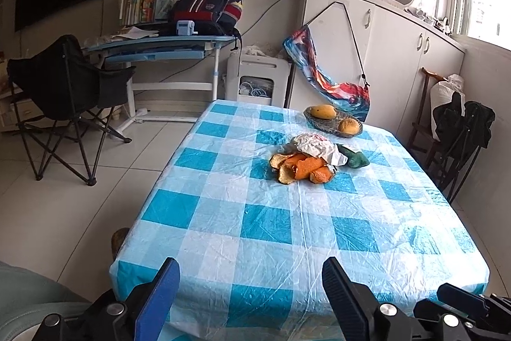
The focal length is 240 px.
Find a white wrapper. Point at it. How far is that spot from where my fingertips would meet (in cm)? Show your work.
Where the fingertips would meet: pixel (248, 261), depth ~ 13.1 cm
White wrapper: pixel (312, 143), depth ~ 35.4 cm
Ahead = object depth - fingertip depth = 35.4 - 13.1 = 22.3 cm
Right of the fingertips ~ 9.8 cm
Down from the fingertips ~ -12.0 cm
Straight-line distance = sqrt(ahead**2 + right**2 + down**2) = sqrt(22.3**2 + 9.8**2 + (-12.0)**2) = 27.2 cm
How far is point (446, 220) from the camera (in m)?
0.298
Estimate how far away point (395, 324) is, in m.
0.061
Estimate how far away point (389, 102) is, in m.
1.255
